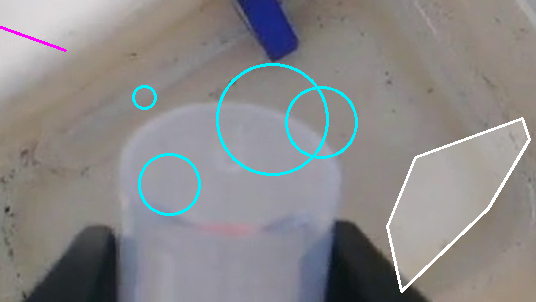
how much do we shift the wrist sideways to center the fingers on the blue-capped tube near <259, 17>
0.7 inches right.

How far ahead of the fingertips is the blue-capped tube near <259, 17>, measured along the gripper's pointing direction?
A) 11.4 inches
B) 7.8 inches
B) 7.8 inches

